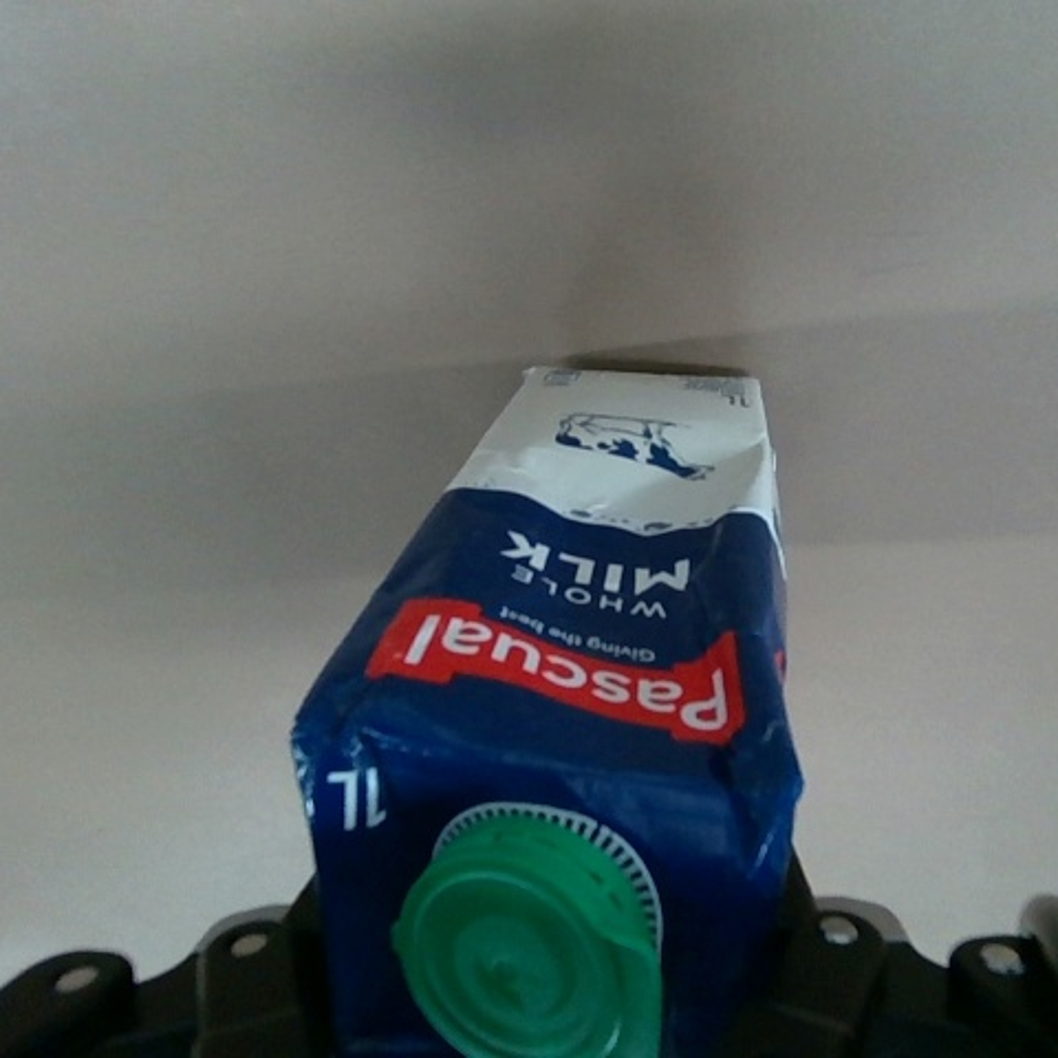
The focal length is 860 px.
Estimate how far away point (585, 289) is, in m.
0.268
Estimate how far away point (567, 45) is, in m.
0.230
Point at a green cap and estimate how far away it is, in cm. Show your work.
Location: (530, 940)
Edges: (391, 931), (655, 931)
Size in the image = 655 - 391 = 264 px
Real size ≈ 3.2 cm
Depth = focal length × real size / size in the image = 860 × 3.2 / 264 = 10.4 cm
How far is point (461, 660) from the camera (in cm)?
12.0
